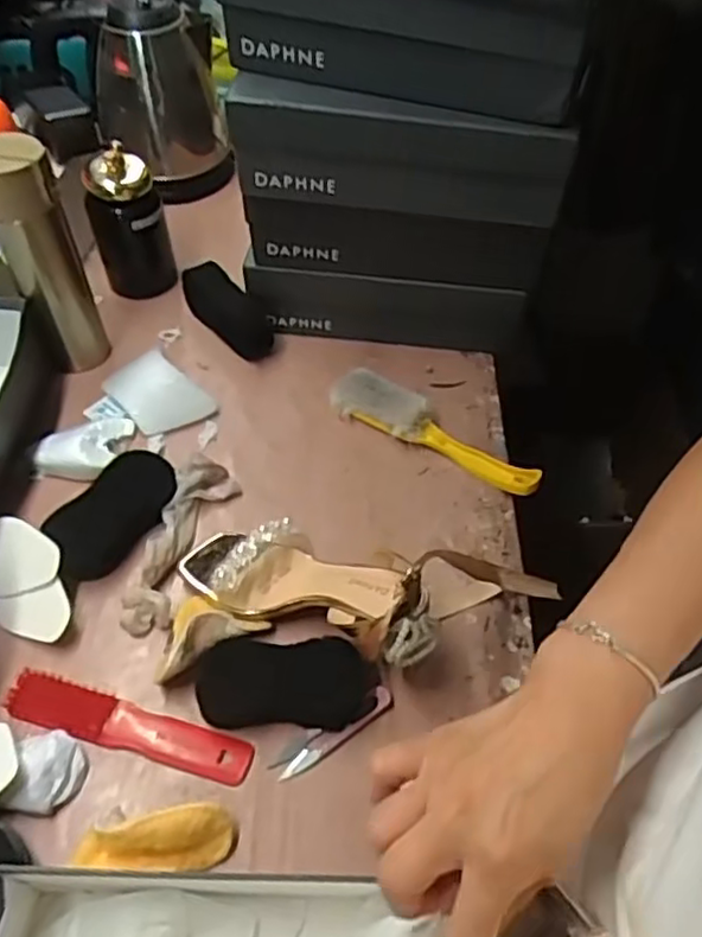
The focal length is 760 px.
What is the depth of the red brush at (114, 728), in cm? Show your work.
Edges: (9, 688), (250, 768)
True span parallel to the image plane ≈ 19.3 cm
Span in pixels = √((250 - 9)² + (768 - 688)²) = 254 px
Depth = focal length × true span / span in pixels = 760 × 19.3 / 254 = 57.7 cm
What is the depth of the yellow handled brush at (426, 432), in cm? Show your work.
Edges: (337, 383), (540, 480)
True span parallel to the image plane ≈ 23.0 cm
Span in pixels = √((540 - 337)² + (480 - 383)²) = 225 px
Depth = focal length × true span / span in pixels = 760 × 23.0 / 225 = 77.7 cm
